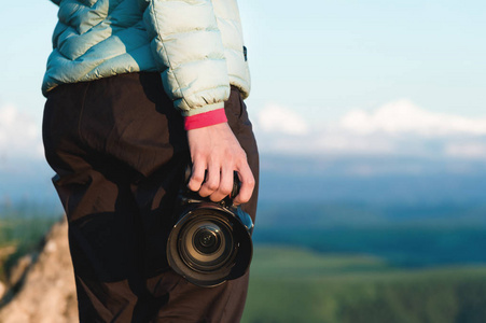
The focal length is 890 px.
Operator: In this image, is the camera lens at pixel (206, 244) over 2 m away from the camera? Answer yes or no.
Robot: no
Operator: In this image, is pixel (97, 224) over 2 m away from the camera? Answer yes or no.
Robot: no
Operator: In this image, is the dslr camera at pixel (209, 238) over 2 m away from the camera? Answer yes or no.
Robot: no
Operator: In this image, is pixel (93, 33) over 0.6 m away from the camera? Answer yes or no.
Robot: yes
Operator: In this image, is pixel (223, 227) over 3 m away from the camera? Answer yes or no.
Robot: no
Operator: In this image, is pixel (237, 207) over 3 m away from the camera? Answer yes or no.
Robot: no
